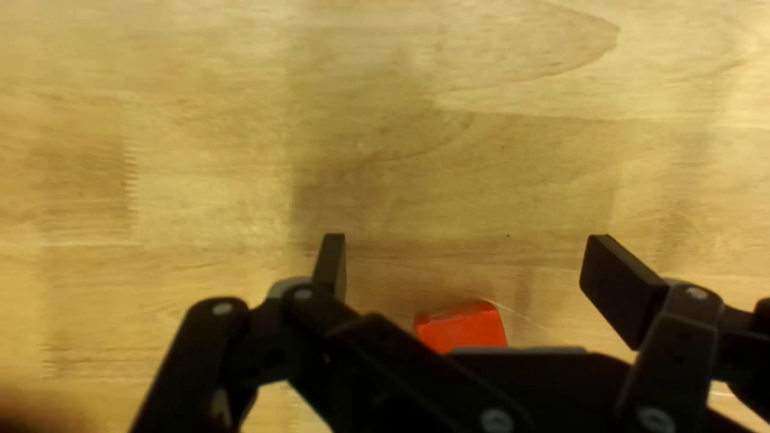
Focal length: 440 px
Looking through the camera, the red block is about 0.211 m away.
